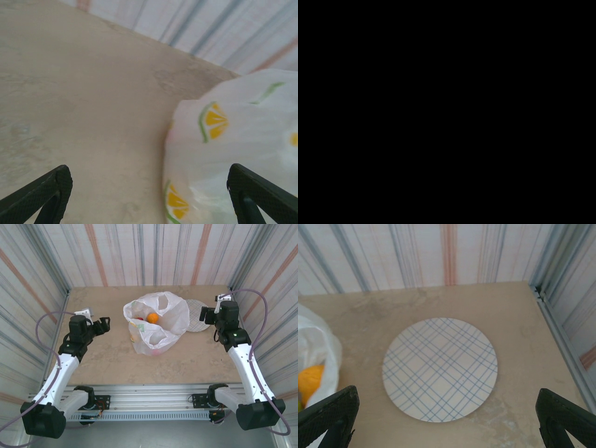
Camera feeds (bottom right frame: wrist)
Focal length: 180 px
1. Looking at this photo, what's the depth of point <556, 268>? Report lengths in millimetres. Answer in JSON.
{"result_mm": 498}
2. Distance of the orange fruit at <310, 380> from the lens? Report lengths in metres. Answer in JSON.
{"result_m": 0.343}
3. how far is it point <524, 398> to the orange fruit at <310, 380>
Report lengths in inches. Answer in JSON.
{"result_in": 16.4}
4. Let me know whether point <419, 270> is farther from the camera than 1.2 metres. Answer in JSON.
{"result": false}
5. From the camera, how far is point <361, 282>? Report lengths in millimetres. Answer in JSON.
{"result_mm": 555}
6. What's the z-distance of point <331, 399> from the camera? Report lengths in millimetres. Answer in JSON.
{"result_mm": 75}
